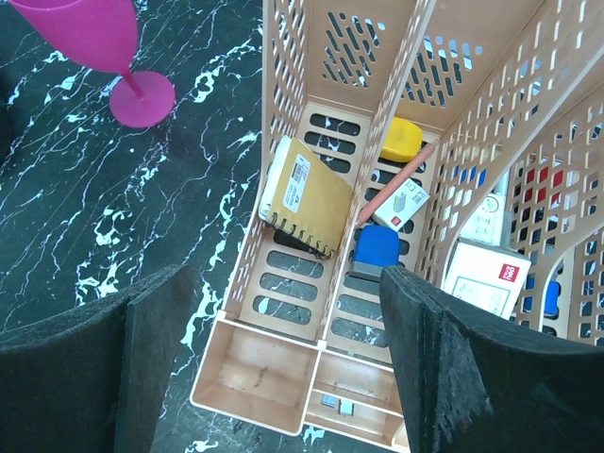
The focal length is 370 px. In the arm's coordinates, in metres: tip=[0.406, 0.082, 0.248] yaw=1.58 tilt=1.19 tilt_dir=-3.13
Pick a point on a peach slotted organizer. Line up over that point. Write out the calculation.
Peach slotted organizer: at (497, 79)
Where the gripper would land: (290, 316)
Gap right in the picture ≈ 0.164 m
Gap up in the picture ≈ 0.169 m
Picture right, in the arm's axes = (cos(yaw), sin(yaw)) = (cos(1.58), sin(1.58)) = (-0.009, 1.000)
Picture up, in the arm's axes = (-sin(yaw), cos(yaw)) = (-1.000, -0.009)
Move = gap right × picture right + gap up × picture up = 0.164 × (-0.009, 1.000) + 0.169 × (-1.000, -0.009) = (-0.170, 0.162) m
Target = tip + move = (0.406, 0.082) + (-0.170, 0.162) = (0.236, 0.244) m
Distance to move = √((-0.170)² + 0.162²) = 0.235 m
Lined up before moving (within 0.02 m)? 0.235 ≥ 0.02, so no
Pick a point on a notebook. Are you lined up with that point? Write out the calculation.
Notebook: at (305, 202)
Where the gripper would land: (290, 316)
Gap right in the picture ≈ 0.014 m
Gap up in the picture ≈ 0.096 m
Picture right, in the arm's axes = (cos(yaw), sin(yaw)) = (cos(1.58), sin(1.58)) = (-0.009, 1.000)
Picture up, in the arm's axes = (-sin(yaw), cos(yaw)) = (-1.000, -0.009)
Move = gap right × picture right + gap up × picture up = 0.014 × (-0.009, 1.000) + 0.096 × (-1.000, -0.009) = (-0.096, 0.013) m
Target = tip + move = (0.406, 0.082) + (-0.096, 0.013) = (0.310, 0.095) m
Distance to move = √((-0.096)² + 0.013²) = 0.097 m
Lined up (within 0.02 m)? 0.097 ≥ 0.02, so no
